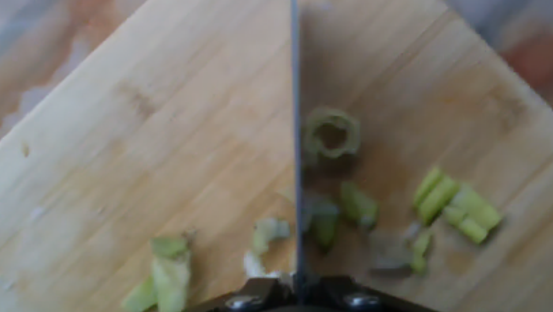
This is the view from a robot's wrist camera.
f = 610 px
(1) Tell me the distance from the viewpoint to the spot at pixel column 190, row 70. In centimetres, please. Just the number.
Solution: 27.6
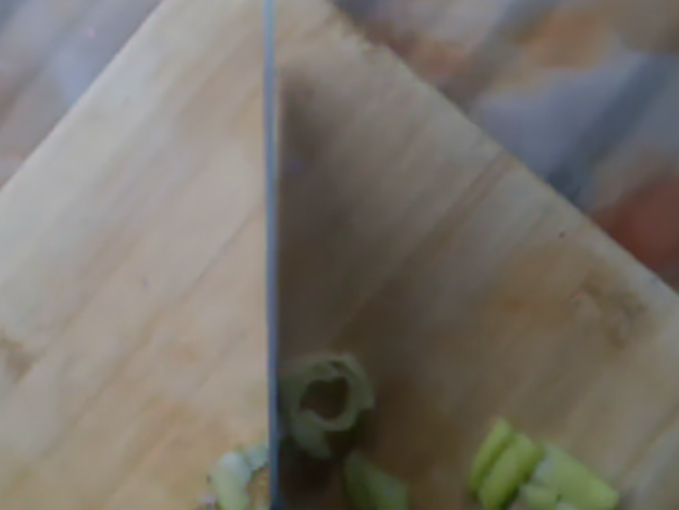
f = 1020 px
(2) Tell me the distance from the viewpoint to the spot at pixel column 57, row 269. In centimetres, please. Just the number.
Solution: 27.6
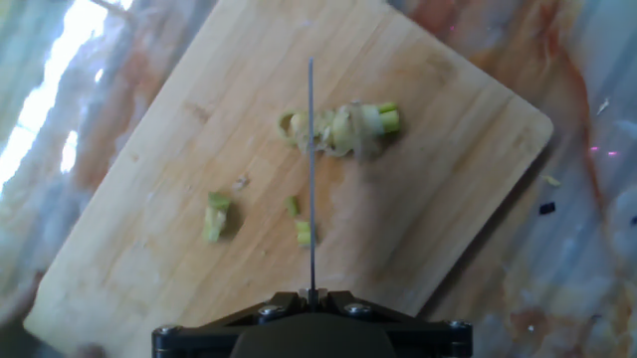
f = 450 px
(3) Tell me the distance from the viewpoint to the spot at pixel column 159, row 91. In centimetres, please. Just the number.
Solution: 32.7
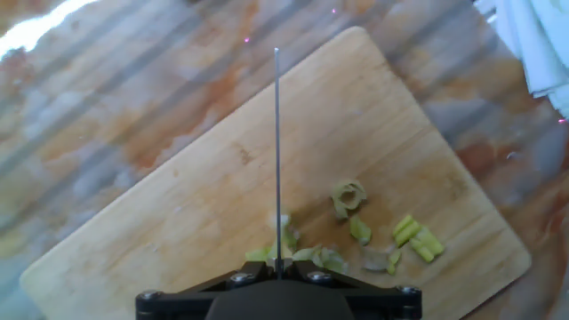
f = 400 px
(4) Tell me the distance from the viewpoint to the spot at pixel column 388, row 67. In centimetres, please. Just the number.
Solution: 30.5
